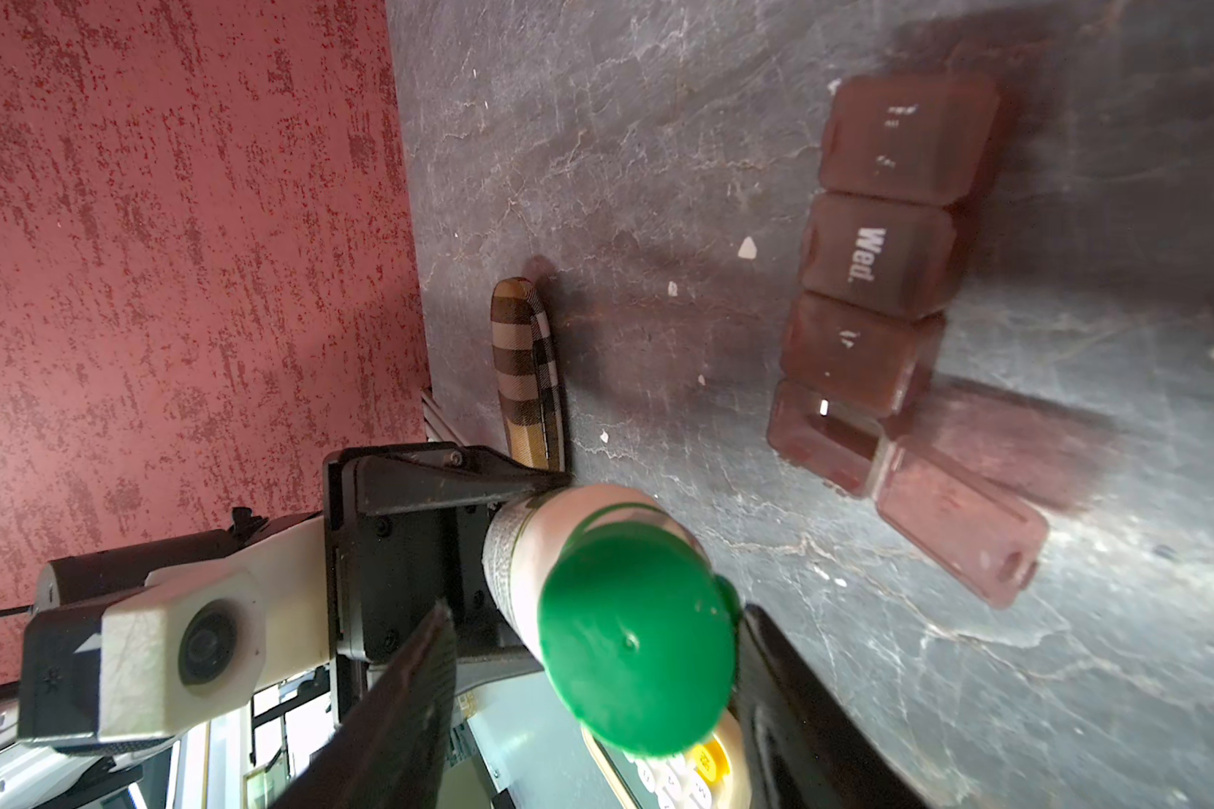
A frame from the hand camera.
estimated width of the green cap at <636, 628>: 3.3 cm.
